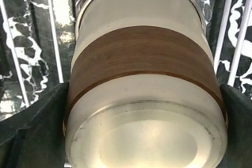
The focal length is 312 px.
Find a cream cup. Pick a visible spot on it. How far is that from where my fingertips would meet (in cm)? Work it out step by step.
Where the fingertips would meet: at (146, 93), depth ~ 14.9 cm
Cream cup: at (140, 96), depth ~ 10.4 cm
Forward = object depth - fingertip depth = 10.4 - 14.9 = -4.5 cm
Right of the fingertips ~ -0.2 cm
Down from the fingertips ~ -0.4 cm
Total distance = sqrt(forward**2 + right**2 + down**2) = sqrt((-4.5)**2 + (-0.2)**2 + (-0.4)**2) = 4.5 cm
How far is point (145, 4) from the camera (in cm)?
14.7
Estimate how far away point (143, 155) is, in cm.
11.7
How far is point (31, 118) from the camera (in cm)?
10.1
